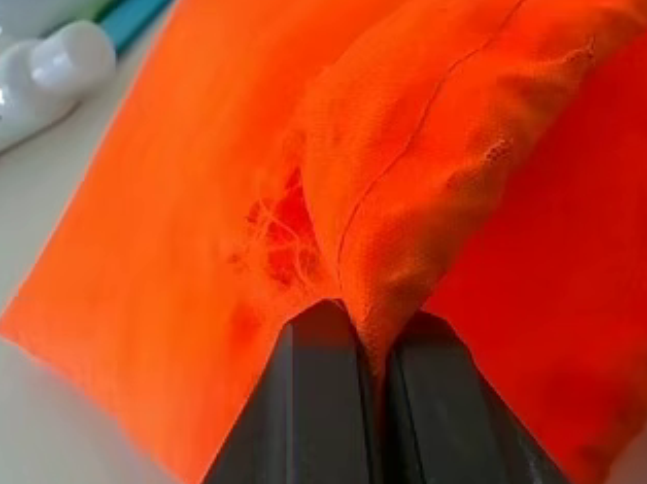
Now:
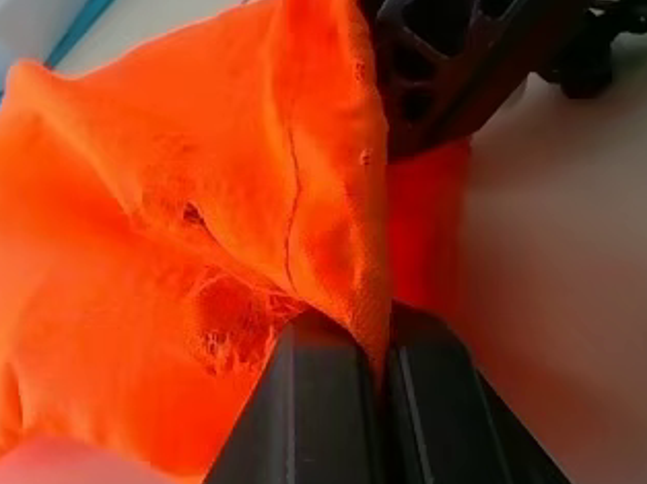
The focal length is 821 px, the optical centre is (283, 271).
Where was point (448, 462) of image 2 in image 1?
on the gripper
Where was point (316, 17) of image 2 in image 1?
moved
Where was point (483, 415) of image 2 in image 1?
on the gripper
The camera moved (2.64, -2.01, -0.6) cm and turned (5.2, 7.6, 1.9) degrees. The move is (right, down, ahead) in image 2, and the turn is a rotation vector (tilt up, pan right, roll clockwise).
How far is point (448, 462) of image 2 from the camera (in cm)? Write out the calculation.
Same point in image 1: it moves with the camera, so can't triangulate
Depth by eye: about 6.7 cm
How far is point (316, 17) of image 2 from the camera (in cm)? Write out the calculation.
Same point in image 1: it moved, so can't triangulate
Depth by eye: about 12.5 cm
